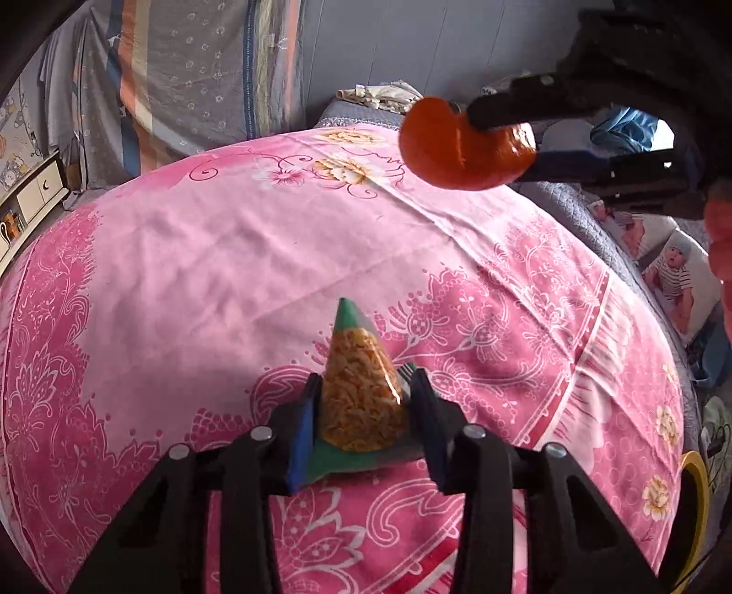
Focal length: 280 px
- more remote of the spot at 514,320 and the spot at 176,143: The spot at 176,143
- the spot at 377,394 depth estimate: 10.1 cm
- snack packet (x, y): 361,389
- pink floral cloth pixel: 228,256
